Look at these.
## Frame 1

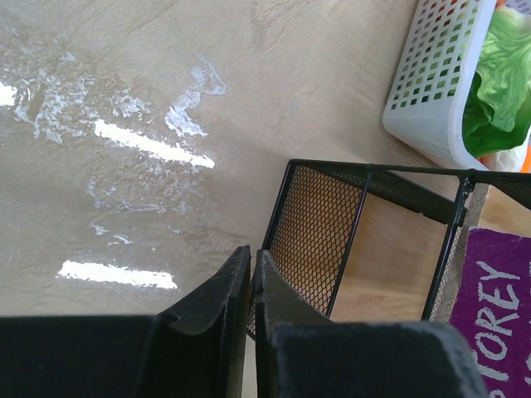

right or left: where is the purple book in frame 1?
right
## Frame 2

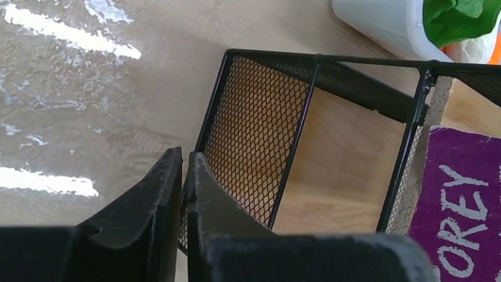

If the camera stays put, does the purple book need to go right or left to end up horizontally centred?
left
